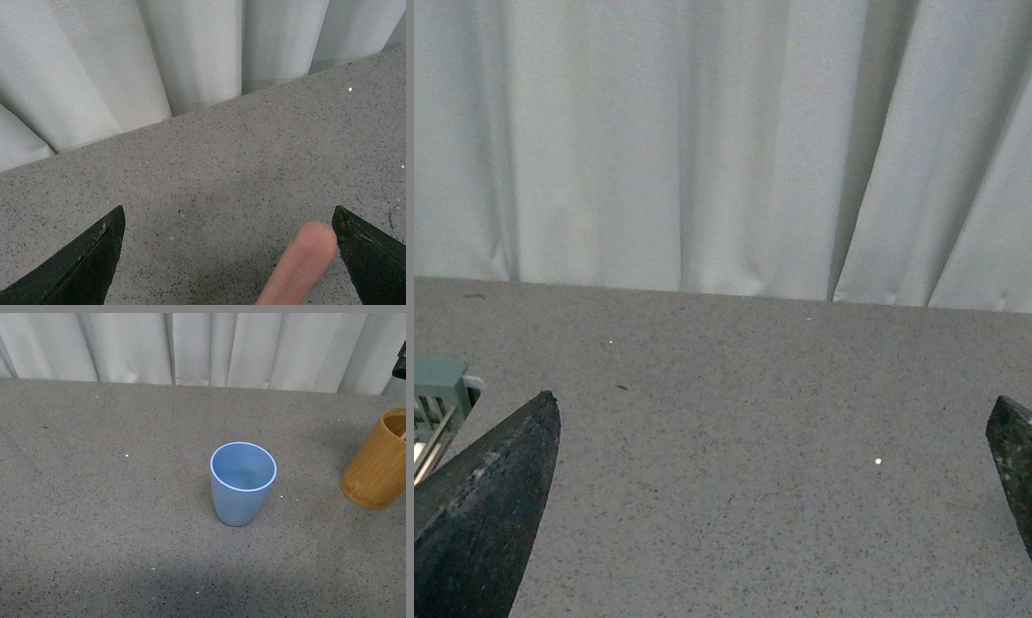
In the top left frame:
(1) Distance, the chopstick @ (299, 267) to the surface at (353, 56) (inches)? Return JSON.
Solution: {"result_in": 17.6}
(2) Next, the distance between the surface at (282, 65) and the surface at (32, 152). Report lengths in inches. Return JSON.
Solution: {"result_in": 14.4}
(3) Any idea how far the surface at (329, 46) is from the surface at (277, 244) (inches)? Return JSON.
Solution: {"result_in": 13.1}
